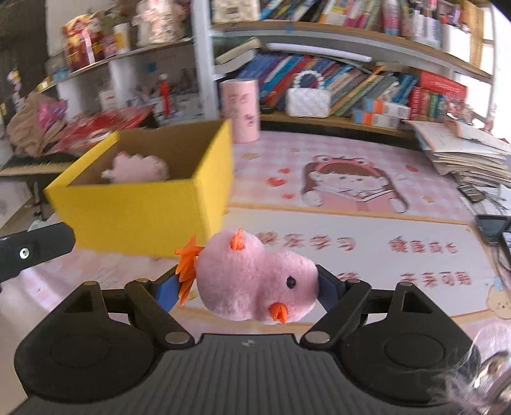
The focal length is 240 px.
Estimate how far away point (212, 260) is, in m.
0.11
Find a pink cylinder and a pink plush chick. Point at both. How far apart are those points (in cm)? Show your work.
Pink cylinder: pixel (241, 109), depth ≈ 54.0 cm
Pink plush chick: pixel (255, 281), depth ≈ 10.9 cm
Offset across the image ≈ 28.2 cm
Depth offset = 54.0 − 10.9 = 43.1 cm
Total distance = √(offset across the image² + depth offset²) = √(28.2² + 43.1²) = 51.5 cm
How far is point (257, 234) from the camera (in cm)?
33.2
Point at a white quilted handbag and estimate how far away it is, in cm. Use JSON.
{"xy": [307, 97], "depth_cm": 60.3}
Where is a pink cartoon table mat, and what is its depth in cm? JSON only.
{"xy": [351, 204], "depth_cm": 37.6}
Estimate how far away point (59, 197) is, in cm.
25.2
